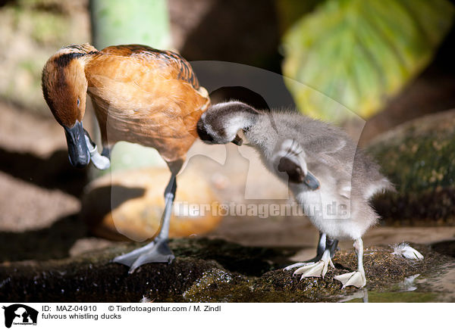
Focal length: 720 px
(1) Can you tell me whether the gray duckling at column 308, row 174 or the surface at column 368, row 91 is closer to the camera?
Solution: the gray duckling at column 308, row 174
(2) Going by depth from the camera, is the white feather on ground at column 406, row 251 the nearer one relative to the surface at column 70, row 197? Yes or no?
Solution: yes
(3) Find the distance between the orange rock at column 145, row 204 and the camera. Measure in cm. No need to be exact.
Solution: approximately 110 cm
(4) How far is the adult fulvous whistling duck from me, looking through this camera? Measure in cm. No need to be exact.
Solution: approximately 88 cm
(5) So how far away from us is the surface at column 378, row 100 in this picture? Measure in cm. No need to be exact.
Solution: approximately 128 cm
